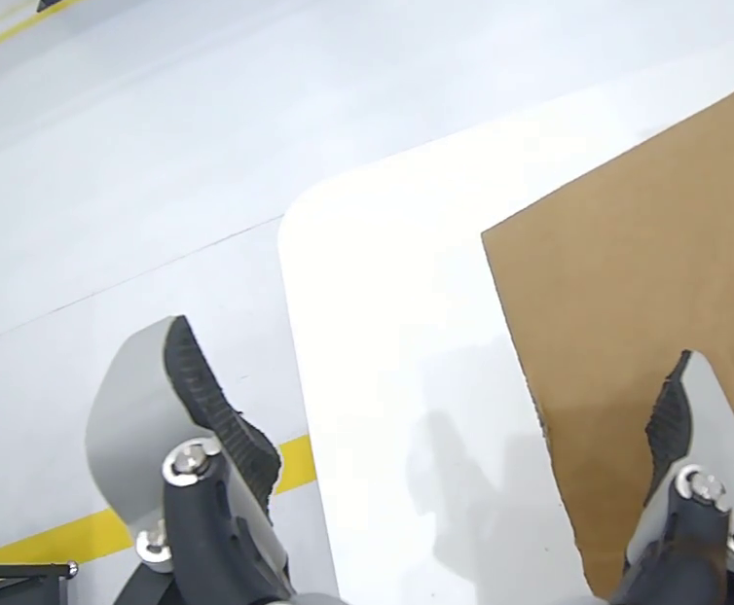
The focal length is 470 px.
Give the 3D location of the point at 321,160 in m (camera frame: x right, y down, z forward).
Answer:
(-0.119, -0.382, 1.325)

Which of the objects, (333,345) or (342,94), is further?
(342,94)

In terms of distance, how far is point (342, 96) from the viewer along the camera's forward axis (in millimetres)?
1423

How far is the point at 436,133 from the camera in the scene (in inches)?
48.91

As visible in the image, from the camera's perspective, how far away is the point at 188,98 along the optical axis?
5.379ft

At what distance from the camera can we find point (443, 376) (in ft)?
0.897

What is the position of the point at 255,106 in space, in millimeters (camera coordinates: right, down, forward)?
(-334, -594, 1515)

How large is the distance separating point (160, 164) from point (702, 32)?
1.587m

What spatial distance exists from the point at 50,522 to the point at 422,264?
1168 millimetres

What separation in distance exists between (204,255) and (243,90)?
0.616 metres

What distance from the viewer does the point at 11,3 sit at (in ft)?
7.836

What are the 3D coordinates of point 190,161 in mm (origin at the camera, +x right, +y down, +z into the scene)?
(-513, -410, 1481)

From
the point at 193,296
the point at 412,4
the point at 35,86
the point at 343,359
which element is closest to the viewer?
the point at 343,359

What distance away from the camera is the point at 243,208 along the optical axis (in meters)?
1.327

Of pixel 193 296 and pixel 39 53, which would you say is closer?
pixel 193 296

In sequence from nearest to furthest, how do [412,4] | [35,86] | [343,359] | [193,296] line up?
1. [343,359]
2. [193,296]
3. [412,4]
4. [35,86]

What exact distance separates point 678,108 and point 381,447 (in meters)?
0.312

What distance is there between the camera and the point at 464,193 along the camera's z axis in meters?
0.331

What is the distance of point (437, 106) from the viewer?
50.82 inches

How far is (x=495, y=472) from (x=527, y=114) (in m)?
0.263

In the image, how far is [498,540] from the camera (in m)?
0.223

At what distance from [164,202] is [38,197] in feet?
1.673

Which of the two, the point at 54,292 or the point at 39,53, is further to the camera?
the point at 39,53
